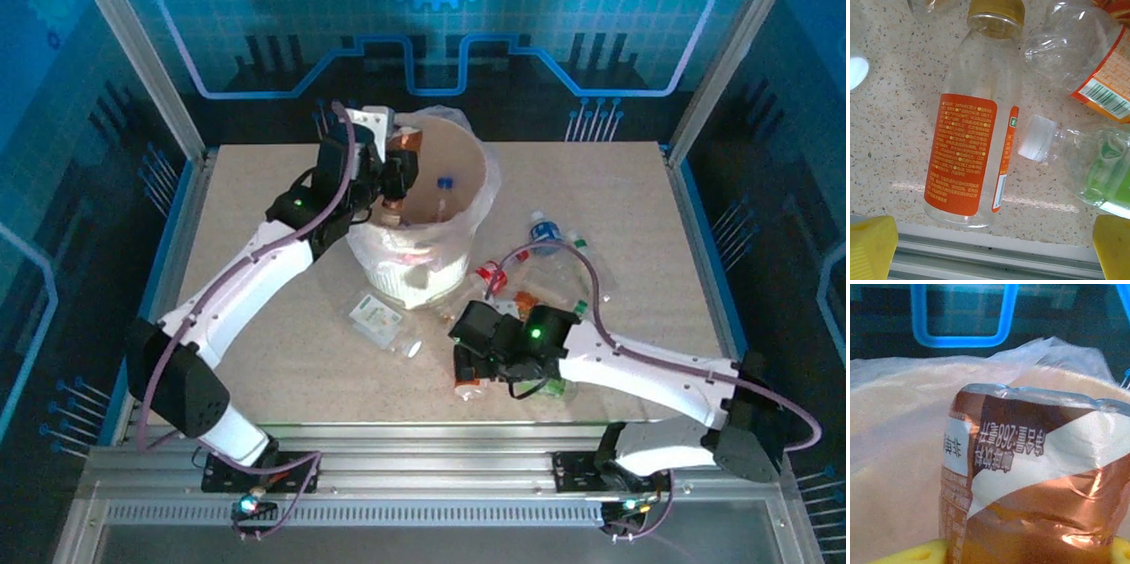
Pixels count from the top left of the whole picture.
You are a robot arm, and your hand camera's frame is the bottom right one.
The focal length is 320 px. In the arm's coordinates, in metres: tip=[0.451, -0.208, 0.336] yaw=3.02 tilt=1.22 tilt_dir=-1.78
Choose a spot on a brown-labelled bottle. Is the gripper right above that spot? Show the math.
Brown-labelled bottle: pixel (1037, 522)
Spot straight below the gripper: (1025, 556)
Error right in the picture ≈ -0.004 m
Error up in the picture ≈ -0.002 m
Picture right, in the arm's axes = (cos(yaw), sin(yaw)) = (cos(3.02), sin(3.02)) = (-0.993, 0.121)
Picture up, in the arm's axes = (-sin(yaw), cos(yaw)) = (-0.121, -0.993)
Move = error right × picture right + error up × picture up = -0.004 × (-0.993, 0.121) + (-0.002) × (-0.121, -0.993) = (0.004, 0.002) m
Goal = tip + move = (0.451, -0.208) + (0.004, 0.002) = (0.455, -0.206) m
Distance to move = √(0.004² + 0.002²) = 0.004 m
Lined up (within 0.02 m)? 0.004 < 0.02, so yes
